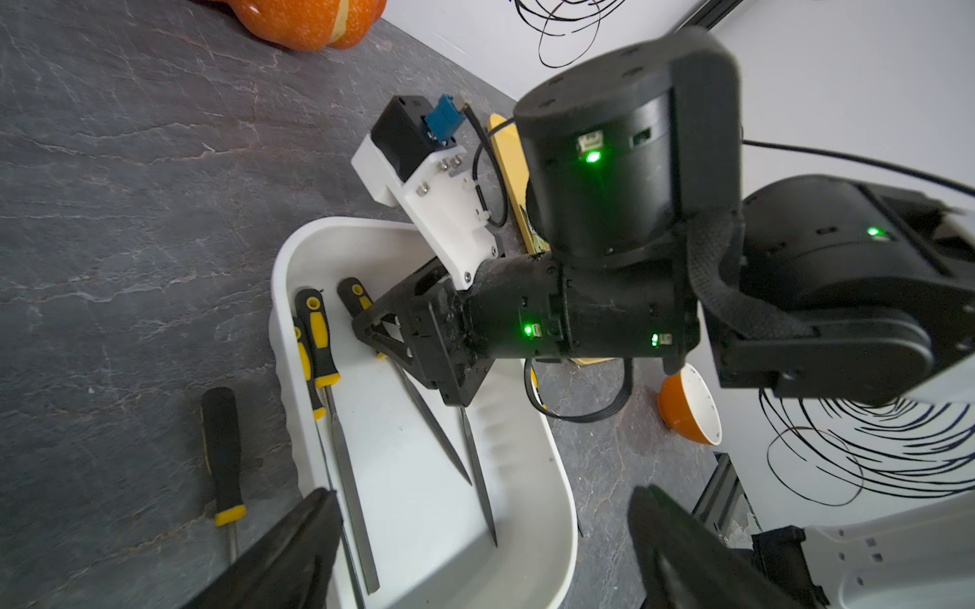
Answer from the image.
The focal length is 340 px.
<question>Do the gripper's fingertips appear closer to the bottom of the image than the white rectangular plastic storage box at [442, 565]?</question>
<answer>no</answer>
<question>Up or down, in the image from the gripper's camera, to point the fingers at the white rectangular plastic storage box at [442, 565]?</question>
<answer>down</answer>
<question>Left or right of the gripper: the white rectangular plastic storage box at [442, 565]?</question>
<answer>left</answer>
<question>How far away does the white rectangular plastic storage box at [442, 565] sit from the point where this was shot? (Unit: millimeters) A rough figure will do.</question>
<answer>228</answer>
